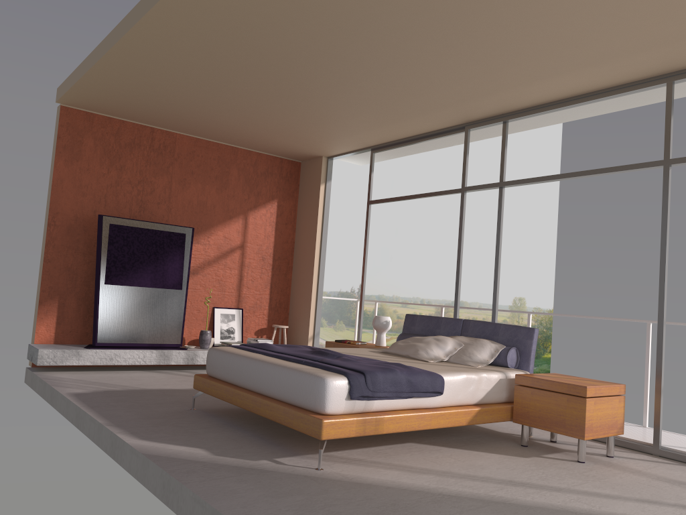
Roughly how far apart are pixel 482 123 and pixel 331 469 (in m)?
4.30

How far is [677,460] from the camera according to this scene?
464 centimetres

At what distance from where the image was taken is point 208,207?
8.33 m

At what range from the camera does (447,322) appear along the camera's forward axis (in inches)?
241

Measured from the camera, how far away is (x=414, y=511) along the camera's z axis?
3.07m

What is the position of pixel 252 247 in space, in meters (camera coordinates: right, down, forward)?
(-1.34, -0.15, 8.75)

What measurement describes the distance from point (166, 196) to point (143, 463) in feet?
16.0

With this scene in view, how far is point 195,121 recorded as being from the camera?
752 centimetres

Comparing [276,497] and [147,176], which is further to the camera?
[147,176]

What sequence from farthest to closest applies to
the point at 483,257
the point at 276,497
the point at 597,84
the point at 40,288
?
the point at 483,257 → the point at 40,288 → the point at 597,84 → the point at 276,497

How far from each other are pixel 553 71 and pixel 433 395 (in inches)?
117

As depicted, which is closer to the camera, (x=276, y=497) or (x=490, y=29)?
(x=276, y=497)

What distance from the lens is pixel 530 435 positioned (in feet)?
16.9

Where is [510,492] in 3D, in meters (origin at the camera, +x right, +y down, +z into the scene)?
(0.99, 1.39, 3.52)

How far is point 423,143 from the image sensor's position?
775 cm

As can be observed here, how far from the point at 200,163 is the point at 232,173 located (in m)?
0.49

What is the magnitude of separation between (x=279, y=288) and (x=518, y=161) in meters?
19.3

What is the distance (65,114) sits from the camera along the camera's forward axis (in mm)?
7222

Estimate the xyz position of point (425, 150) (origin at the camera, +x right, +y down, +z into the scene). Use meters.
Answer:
(1.13, -1.45, 8.08)

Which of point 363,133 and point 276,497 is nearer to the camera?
point 276,497

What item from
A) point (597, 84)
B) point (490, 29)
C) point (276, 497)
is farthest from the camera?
point (597, 84)

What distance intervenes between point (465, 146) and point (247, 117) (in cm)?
261

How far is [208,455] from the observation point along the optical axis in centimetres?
382
